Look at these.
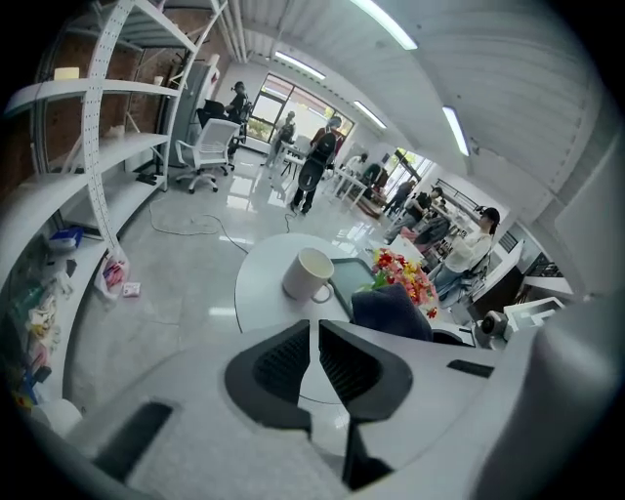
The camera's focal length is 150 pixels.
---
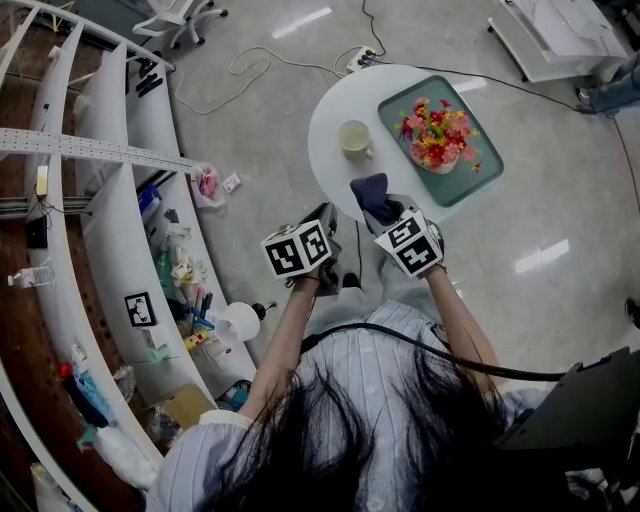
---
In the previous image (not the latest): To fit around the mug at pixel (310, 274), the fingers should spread 0.10 m.
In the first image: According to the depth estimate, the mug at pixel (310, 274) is 0.27 m from the camera.
